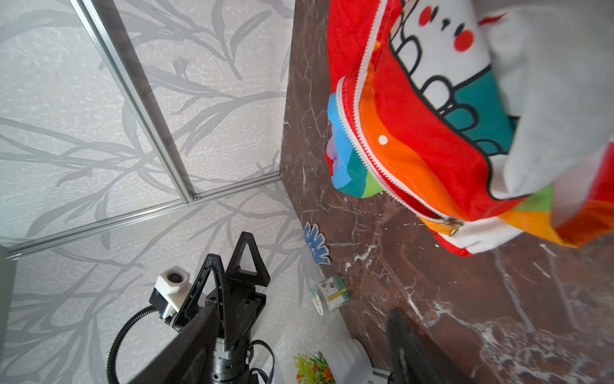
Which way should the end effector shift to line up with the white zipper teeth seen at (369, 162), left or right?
Right, judging by the image.
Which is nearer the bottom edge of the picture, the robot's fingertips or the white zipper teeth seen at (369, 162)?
The robot's fingertips are nearer the bottom of the picture than the white zipper teeth seen at (369, 162).
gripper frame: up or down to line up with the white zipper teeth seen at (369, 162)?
Shift up.
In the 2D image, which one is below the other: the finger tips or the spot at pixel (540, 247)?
In the 2D image, the finger tips are below the spot at pixel (540, 247).
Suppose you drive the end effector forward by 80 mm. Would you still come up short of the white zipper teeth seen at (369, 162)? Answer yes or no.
yes
